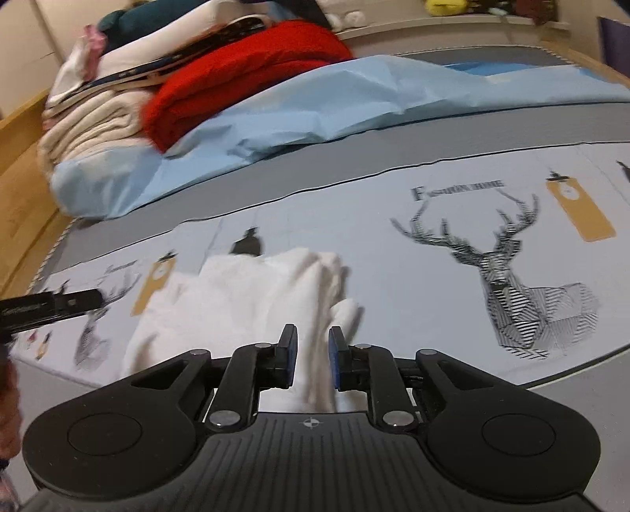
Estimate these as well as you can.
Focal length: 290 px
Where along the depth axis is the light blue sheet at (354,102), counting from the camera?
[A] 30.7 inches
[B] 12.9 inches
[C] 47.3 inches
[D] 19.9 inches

D

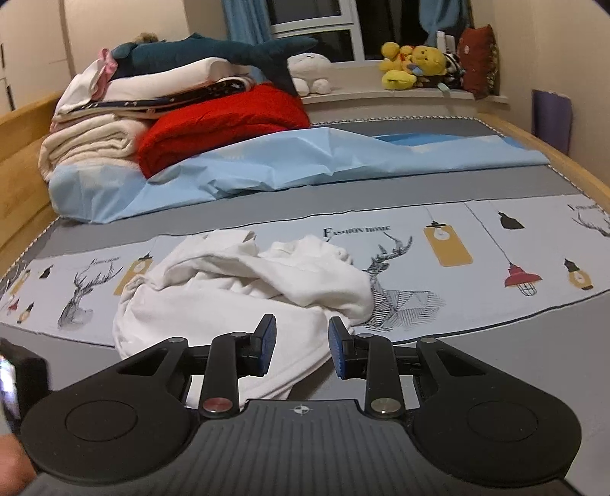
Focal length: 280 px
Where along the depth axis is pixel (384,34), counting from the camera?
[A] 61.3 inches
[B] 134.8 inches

A

